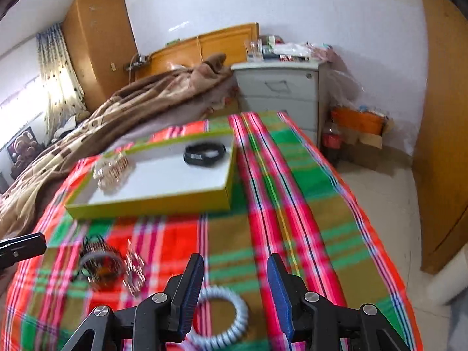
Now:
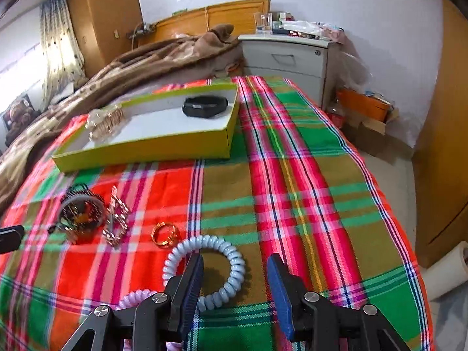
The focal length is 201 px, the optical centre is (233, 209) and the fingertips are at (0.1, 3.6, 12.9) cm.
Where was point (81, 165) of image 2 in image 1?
[93, 215]
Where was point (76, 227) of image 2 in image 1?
[98, 279]
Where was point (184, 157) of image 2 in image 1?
[189, 210]
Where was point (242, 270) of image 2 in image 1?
[246, 315]
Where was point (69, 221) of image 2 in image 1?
[90, 271]
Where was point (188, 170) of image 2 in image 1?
[194, 226]
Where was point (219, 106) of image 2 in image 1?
[218, 154]
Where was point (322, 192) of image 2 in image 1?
[315, 238]
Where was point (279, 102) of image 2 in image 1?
[273, 143]
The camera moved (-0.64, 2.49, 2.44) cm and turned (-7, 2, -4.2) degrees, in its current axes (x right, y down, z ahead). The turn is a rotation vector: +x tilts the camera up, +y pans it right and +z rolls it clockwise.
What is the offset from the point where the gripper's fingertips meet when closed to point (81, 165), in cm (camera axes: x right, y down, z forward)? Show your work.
Same point in image 1: (93, 215)
Lens distortion: too large to triangulate
Depth by eye ≈ 21.3 cm
Right of the camera ≈ -20.9 cm
Down from the camera ≈ -6.0 cm
Offset = (right, down, depth) − fingertips = (-20.9, -6.0, 21.3) − (0.1, 3.6, 12.9) = (-21.0, -9.6, 8.4) cm
Would the fingertips close on that exact spot? no
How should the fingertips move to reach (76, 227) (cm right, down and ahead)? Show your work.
Same point in image 1: (98, 279)
Lens distortion: too large to triangulate
Depth by eye ≈ 14.6 cm
Right of the camera ≈ -14.8 cm
Down from the camera ≈ 1.7 cm
Offset = (right, down, depth) − fingertips = (-14.8, 1.7, 14.6) − (0.1, 3.6, 12.9) = (-14.9, -1.9, 1.7) cm
Would the fingertips close on that exact spot? no
